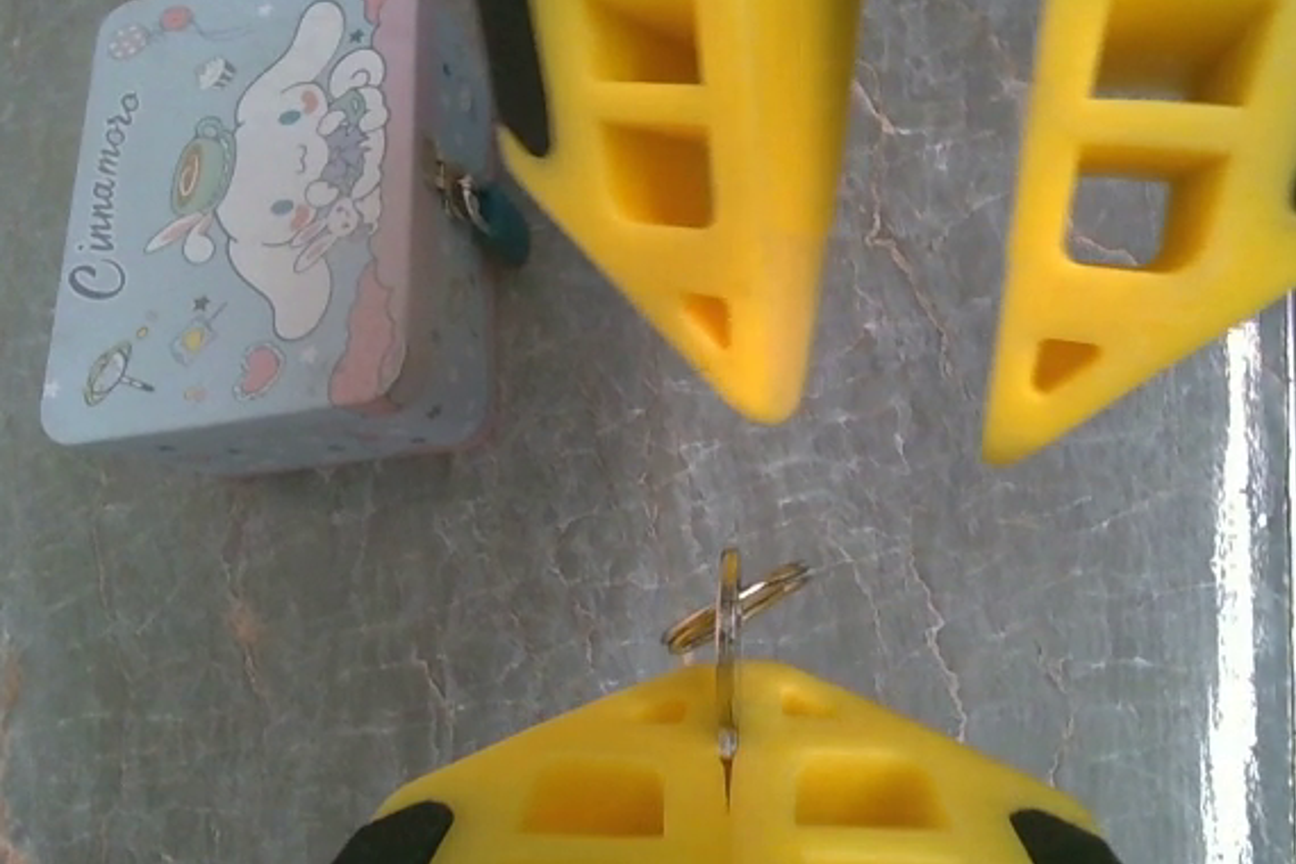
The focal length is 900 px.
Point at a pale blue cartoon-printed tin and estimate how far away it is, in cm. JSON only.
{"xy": [276, 298], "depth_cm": 28.4}
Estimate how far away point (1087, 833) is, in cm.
6.1
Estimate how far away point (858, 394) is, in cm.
31.8
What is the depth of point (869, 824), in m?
0.073
